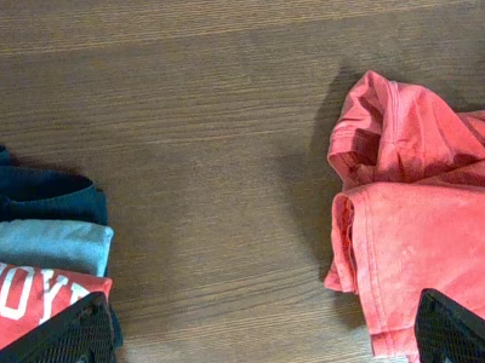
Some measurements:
Q1. In the left-right direction, how far is the grey garment near (64,245) from the fingers? Use m. Reply in plain English.
A1. Around 0.157 m left.

Q2. Tell me the along-axis distance from the gripper's tips to the grey garment near (64,245). Use m. Reply in plain English.
A2. About 0.178 m, forward only.

